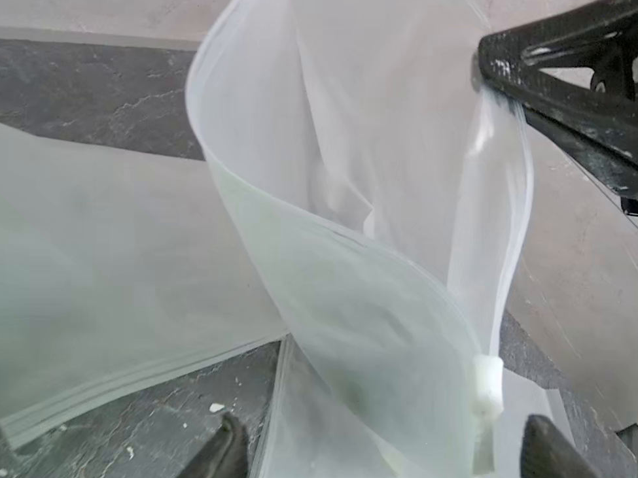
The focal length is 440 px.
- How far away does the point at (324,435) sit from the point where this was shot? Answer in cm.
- 33.2 cm
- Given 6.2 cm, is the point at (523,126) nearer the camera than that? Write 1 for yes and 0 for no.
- 0
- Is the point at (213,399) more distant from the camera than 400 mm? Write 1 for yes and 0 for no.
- 0
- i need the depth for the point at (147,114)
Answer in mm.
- 435 mm
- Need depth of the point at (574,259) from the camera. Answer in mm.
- 563 mm
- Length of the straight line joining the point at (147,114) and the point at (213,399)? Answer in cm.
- 26.0 cm
